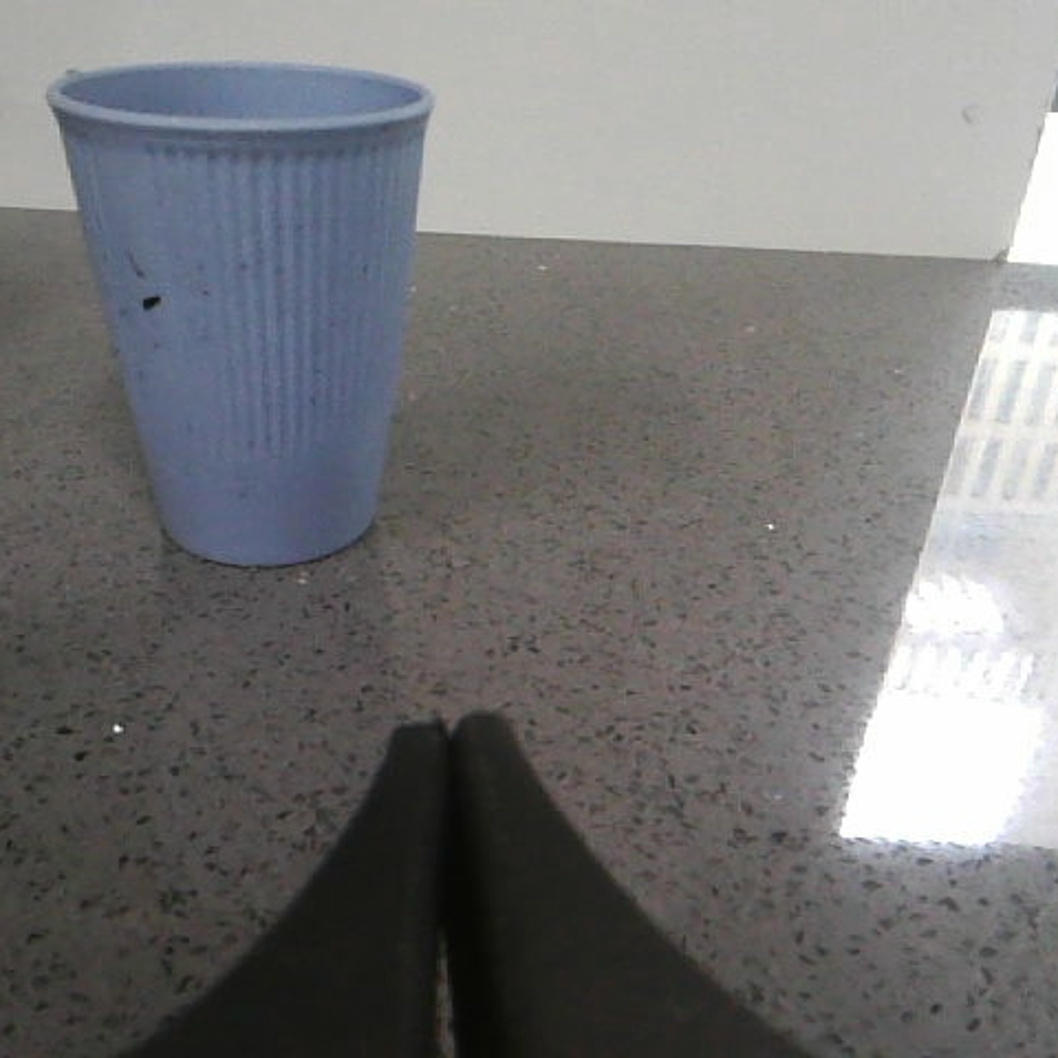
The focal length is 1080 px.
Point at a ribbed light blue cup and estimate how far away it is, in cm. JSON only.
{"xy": [245, 188], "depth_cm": 20.9}
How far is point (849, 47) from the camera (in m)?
0.498
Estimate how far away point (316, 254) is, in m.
0.220
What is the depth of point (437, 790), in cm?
9.2
